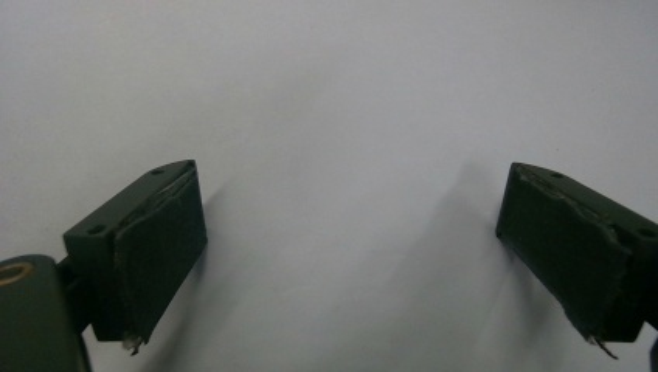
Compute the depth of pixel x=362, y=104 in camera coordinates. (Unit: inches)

5 inches

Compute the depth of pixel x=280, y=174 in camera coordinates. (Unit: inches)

4 inches

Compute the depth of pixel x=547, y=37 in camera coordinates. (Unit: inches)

5 inches

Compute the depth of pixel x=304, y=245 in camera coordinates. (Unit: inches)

4 inches

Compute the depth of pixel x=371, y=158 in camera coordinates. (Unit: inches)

4 inches

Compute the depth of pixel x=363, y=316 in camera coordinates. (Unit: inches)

4 inches

